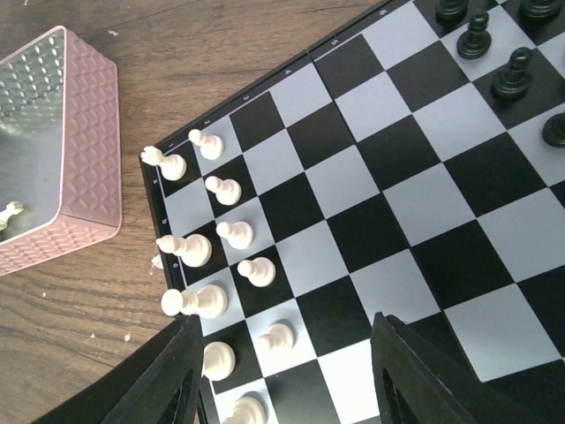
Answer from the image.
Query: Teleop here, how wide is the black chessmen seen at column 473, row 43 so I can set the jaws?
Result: Around 1.3 centimetres.
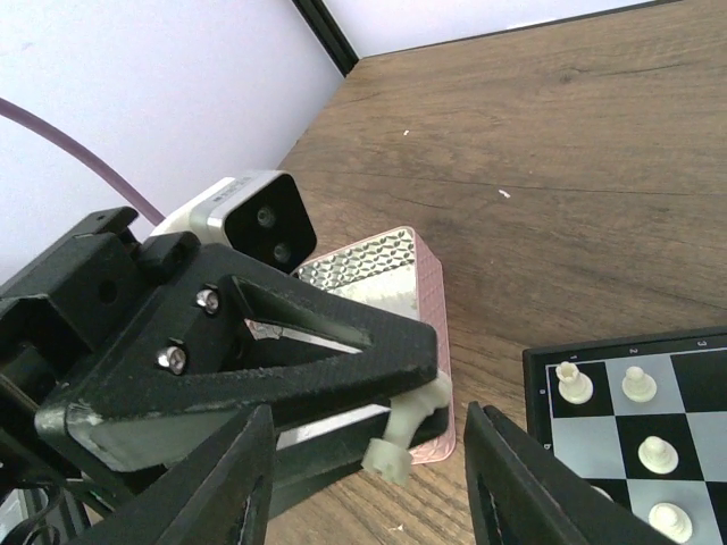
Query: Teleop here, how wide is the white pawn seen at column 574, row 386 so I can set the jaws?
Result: Around 1.7 centimetres.
